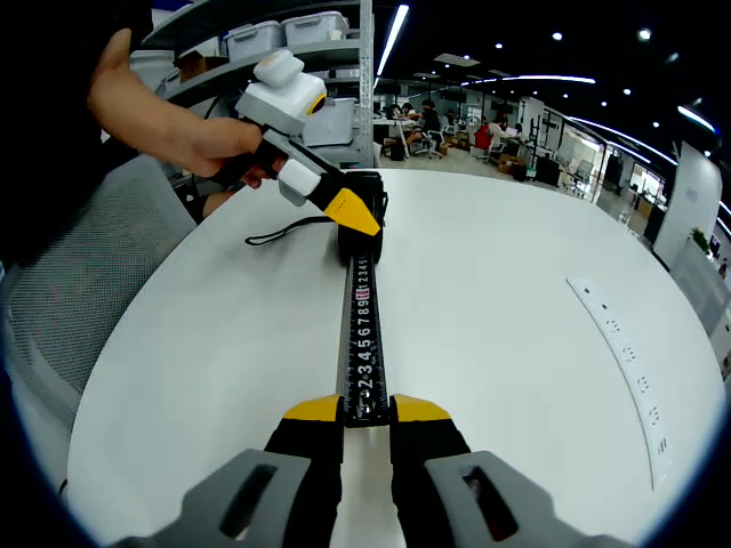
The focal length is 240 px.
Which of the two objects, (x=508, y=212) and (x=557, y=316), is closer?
(x=557, y=316)

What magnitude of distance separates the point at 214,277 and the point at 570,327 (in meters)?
0.393

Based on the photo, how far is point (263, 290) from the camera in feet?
0.734

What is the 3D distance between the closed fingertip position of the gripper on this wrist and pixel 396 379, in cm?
3.4

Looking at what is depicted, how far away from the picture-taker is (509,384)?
0.146m

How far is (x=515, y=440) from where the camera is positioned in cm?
11.3

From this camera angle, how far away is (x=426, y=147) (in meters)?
3.968

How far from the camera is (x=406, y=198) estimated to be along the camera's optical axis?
1.334ft

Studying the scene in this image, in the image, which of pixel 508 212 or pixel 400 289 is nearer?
pixel 400 289

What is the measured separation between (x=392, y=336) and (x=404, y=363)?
0.087 ft

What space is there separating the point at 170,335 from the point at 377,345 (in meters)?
0.201

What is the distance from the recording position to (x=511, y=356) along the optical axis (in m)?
0.165

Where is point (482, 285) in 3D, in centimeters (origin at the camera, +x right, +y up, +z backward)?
(11.5, -0.3, -22.9)

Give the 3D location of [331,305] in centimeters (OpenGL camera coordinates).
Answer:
(-3.4, -2.0, -21.0)

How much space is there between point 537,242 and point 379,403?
344 millimetres

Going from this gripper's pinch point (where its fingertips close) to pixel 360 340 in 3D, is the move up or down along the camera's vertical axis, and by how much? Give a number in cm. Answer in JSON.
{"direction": "up", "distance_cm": 2.6}

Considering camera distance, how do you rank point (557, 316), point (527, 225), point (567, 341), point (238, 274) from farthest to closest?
point (527, 225) → point (238, 274) → point (557, 316) → point (567, 341)

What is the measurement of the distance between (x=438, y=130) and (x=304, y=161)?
469.9 cm

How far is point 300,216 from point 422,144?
14.660 ft

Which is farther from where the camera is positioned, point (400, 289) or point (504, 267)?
point (504, 267)

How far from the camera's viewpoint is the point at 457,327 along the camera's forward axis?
190 millimetres

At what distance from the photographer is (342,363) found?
0.162 meters

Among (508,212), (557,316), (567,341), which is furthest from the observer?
(508,212)

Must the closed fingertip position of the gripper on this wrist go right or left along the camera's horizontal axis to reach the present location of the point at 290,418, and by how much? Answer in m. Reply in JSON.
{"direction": "left", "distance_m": 0.035}

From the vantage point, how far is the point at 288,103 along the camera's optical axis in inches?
6.41

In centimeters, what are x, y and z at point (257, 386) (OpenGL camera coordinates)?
(-8.0, -7.3, -14.7)

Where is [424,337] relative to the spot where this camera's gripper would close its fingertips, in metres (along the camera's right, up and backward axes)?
(0.038, 0.019, -0.058)
